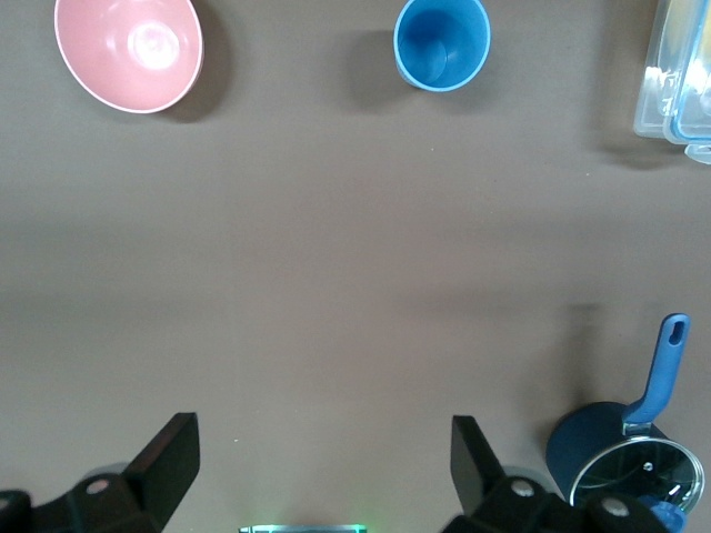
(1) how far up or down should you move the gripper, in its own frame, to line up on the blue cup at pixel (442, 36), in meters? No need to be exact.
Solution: Up by 0.27 meters.
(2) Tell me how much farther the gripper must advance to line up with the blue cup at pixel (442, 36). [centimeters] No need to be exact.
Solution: ~31 centimeters.
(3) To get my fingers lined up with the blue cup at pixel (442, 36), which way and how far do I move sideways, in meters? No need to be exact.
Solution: Right by 0.10 meters.
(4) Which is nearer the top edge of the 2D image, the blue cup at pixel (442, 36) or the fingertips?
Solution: The blue cup at pixel (442, 36).
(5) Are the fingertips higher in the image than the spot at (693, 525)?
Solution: Yes.
